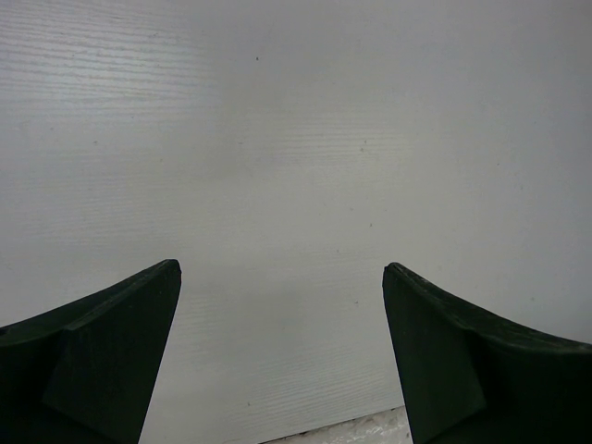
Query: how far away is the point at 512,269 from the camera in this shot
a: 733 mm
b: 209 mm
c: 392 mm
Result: c
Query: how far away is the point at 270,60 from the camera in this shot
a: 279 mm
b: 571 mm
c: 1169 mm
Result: a
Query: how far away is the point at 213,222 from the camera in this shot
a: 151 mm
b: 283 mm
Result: b
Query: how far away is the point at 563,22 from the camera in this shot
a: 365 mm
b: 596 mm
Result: a
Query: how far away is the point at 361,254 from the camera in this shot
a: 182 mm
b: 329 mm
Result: b
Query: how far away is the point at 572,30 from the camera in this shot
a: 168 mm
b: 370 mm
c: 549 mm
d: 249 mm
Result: b
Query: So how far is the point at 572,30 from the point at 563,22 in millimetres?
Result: 14 mm
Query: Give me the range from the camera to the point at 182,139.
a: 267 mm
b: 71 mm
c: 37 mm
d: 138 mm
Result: a
